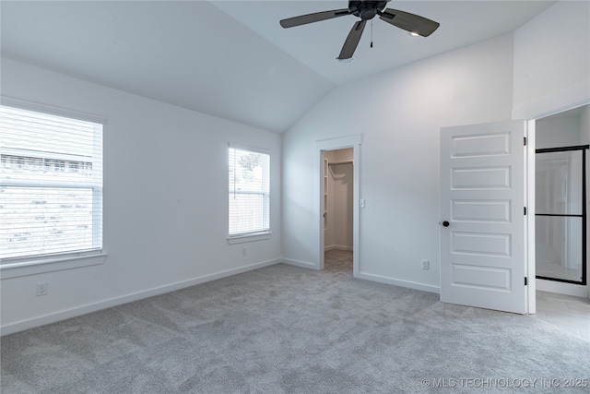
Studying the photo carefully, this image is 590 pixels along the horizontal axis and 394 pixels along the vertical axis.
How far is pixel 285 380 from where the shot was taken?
1946mm

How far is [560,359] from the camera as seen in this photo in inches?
86.4

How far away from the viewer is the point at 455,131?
3.38 m

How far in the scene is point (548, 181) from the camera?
399 cm

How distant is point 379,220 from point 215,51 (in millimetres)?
3197

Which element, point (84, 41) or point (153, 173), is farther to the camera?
point (153, 173)

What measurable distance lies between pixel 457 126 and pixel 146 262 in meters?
4.23

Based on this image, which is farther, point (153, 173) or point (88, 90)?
point (153, 173)

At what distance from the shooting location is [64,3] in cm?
236

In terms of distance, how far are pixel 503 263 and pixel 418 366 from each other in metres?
1.84

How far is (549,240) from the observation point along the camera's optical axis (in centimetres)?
402

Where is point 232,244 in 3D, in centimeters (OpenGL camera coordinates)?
(-105, -79, -470)

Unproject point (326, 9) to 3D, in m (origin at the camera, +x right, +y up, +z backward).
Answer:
(0.32, 1.89, -2.82)

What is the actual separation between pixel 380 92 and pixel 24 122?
4296mm

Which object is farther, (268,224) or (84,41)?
(268,224)

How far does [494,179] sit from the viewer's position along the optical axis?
3.19 metres

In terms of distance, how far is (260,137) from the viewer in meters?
5.17

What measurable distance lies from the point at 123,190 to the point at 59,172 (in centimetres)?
62

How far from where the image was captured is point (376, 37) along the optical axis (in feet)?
10.8

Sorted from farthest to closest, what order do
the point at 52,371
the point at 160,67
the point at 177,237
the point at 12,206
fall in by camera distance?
the point at 177,237 → the point at 160,67 → the point at 12,206 → the point at 52,371

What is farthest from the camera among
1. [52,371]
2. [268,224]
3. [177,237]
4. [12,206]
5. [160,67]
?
[268,224]

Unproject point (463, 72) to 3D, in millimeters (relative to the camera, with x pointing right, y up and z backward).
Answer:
(2151, 1591, -3576)

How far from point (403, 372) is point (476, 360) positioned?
2.13ft
